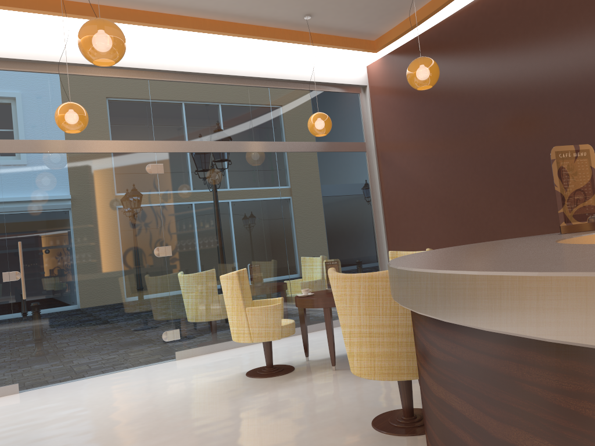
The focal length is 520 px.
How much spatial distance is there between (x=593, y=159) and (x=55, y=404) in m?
4.66

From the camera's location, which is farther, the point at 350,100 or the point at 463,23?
the point at 350,100

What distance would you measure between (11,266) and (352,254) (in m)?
4.33

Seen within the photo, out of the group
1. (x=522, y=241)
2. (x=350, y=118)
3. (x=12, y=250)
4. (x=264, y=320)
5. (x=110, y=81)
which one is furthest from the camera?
(x=350, y=118)

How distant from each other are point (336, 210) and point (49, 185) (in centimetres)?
374

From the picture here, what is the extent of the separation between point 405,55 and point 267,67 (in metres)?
1.91

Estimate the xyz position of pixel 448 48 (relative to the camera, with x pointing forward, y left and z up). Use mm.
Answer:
(6404, -1874, 2170)

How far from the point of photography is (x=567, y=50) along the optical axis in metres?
4.91

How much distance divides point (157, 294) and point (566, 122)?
4754 mm

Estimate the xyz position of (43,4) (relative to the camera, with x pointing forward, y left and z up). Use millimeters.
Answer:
(5264, 2597, 2235)

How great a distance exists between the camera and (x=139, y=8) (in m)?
5.72

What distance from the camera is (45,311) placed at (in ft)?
18.0

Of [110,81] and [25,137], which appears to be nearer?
[25,137]

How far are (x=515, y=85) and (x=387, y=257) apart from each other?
3107mm

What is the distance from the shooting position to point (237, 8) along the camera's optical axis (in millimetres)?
5970

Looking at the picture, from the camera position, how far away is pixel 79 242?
5705 millimetres

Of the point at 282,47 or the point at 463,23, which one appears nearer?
the point at 463,23

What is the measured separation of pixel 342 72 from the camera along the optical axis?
7.61 meters

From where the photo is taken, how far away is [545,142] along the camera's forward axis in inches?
207

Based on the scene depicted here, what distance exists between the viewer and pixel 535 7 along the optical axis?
522 cm

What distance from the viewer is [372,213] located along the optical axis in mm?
7749

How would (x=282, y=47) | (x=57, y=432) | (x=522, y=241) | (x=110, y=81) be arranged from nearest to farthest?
(x=522, y=241) < (x=57, y=432) < (x=110, y=81) < (x=282, y=47)

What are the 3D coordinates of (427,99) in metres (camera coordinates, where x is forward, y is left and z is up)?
(6.79, -1.71, 1.63)
